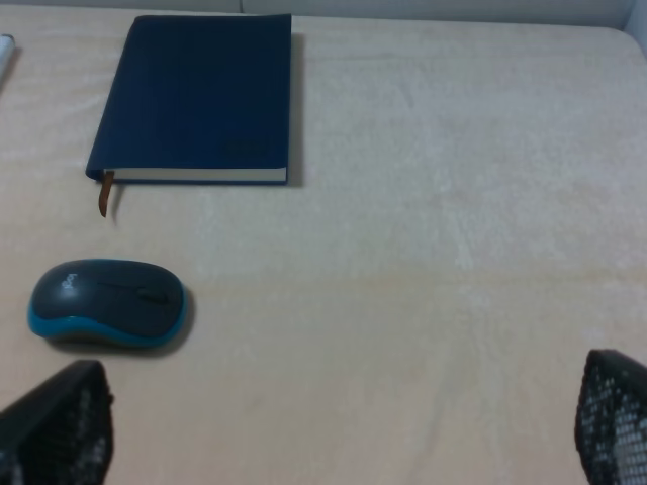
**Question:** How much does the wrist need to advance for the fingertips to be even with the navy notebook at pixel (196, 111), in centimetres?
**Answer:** 42.3

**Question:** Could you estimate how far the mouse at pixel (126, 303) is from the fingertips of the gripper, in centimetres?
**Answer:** 28.8

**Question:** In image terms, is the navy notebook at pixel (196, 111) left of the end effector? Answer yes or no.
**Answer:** Yes

